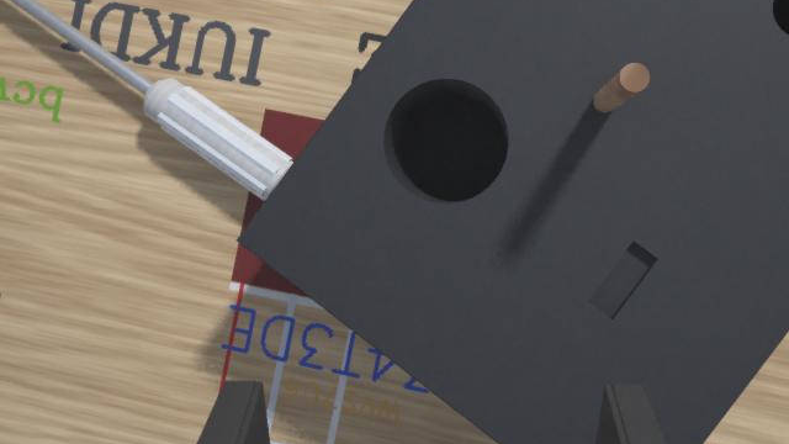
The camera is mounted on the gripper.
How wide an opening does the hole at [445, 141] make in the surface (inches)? 1.5 inches
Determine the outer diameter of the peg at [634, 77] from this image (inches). 0.3 inches
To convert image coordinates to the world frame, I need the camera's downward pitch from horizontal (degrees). 81°
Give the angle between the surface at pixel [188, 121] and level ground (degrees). 8°
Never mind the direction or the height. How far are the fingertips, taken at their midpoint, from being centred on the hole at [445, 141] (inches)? 2.3 inches
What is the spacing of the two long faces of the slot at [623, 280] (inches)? 0.4 inches
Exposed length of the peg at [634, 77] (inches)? 1.9 inches
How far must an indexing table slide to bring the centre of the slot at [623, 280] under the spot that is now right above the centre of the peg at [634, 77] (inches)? 2.1 inches
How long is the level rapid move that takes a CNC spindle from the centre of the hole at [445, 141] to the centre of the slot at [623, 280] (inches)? 2.7 inches
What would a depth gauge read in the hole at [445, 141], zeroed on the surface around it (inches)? 1.6 inches
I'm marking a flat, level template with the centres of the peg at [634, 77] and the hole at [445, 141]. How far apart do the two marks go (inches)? 2.0 inches
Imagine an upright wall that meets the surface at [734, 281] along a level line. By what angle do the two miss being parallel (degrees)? 90°
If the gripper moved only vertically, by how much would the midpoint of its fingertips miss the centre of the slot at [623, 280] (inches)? 2.1 inches
